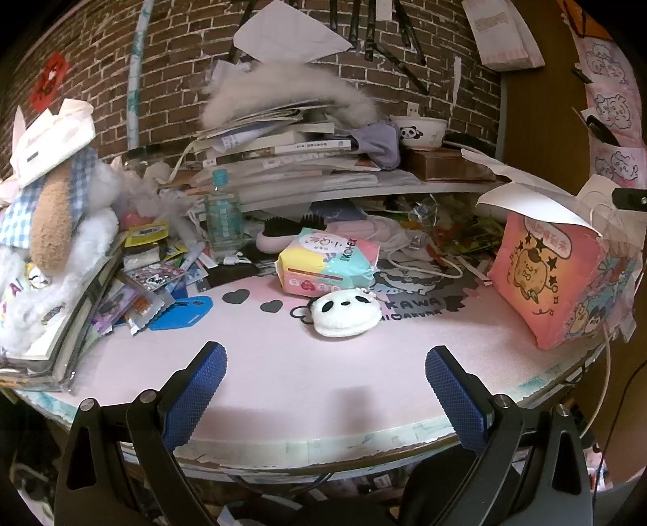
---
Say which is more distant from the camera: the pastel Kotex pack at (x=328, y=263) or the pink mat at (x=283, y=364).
The pastel Kotex pack is the farther one.

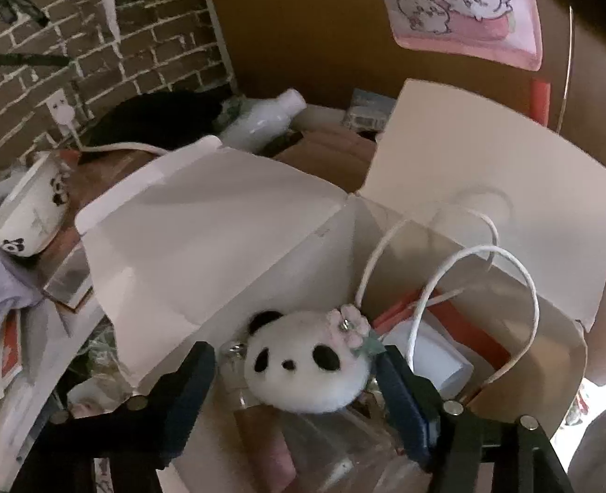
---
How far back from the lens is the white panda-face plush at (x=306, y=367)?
About 11.0 cm.

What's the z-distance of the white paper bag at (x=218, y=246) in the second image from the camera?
Estimated at 13.7 cm.

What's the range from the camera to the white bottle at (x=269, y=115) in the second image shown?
Its depth is about 34.4 cm.

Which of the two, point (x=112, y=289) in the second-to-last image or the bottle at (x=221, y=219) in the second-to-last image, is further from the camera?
Looks like the bottle at (x=221, y=219) in the second-to-last image.

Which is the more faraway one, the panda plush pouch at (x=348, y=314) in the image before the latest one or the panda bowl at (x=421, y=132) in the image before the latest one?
The panda bowl is the farther one.

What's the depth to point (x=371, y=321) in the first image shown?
That's 20.0 cm.

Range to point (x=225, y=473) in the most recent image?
That's 10.1 cm.

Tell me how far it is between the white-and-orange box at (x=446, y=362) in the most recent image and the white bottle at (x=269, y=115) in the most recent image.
Straight line: 33.6 cm.

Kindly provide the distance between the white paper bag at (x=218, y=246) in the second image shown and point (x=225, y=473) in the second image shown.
~11.3 cm

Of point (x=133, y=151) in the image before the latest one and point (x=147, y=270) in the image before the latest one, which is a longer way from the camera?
Looks like point (x=133, y=151) in the image before the latest one.

